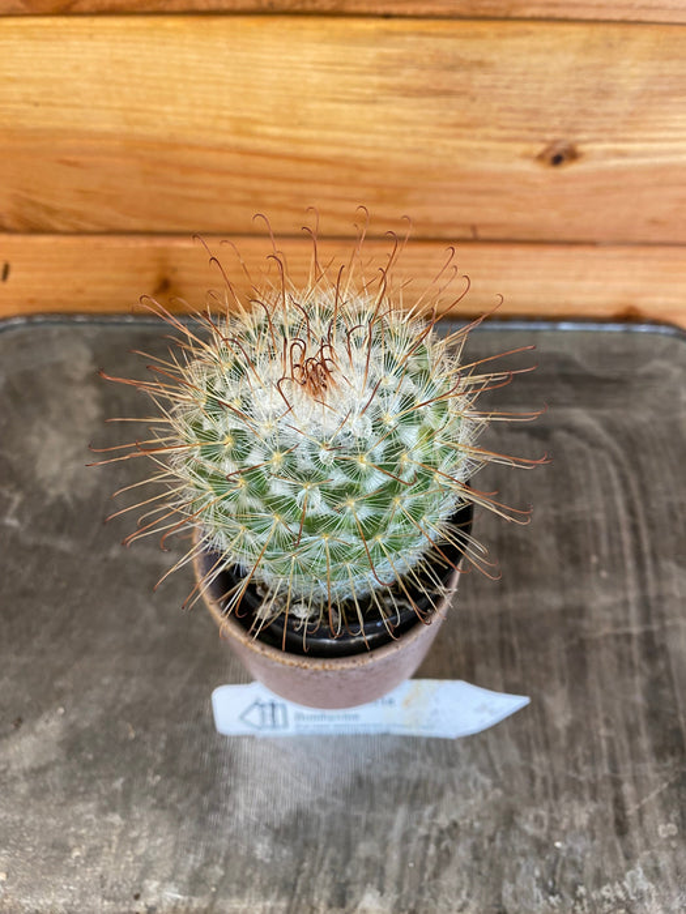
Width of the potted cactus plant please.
about 10.4 centimetres
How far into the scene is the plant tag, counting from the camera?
about 29.5 centimetres
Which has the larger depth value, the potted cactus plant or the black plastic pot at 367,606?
the black plastic pot
